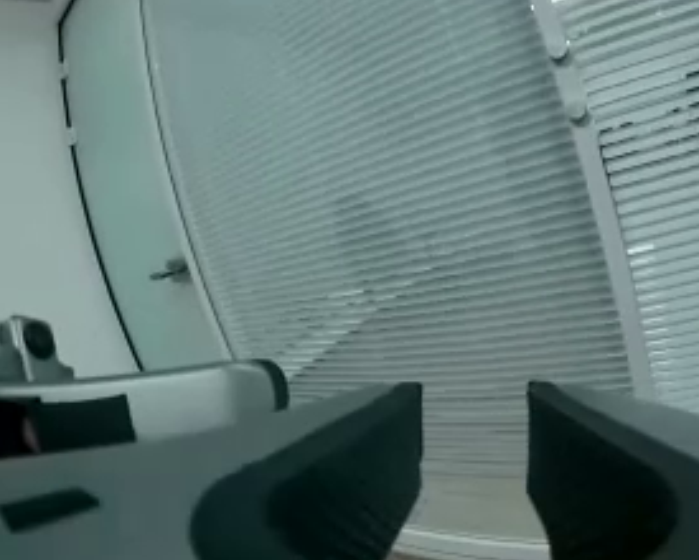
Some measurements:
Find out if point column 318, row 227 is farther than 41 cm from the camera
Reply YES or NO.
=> YES
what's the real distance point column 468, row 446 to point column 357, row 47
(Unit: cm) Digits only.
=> 94.0
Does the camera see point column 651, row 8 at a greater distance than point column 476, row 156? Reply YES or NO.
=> NO
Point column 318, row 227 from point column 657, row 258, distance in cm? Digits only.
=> 71.8
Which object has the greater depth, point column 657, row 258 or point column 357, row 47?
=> point column 357, row 47
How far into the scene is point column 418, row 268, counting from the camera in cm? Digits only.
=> 79.7
